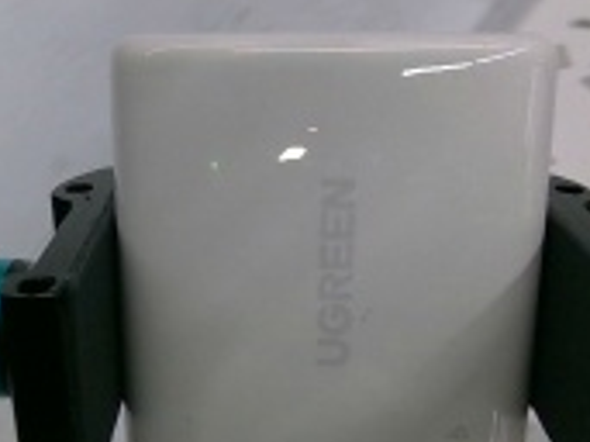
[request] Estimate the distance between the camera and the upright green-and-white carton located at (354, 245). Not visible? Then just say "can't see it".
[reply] can't see it
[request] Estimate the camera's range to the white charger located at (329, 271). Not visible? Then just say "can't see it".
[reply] 8.9 cm
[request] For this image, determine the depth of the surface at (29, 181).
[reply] 25.0 cm
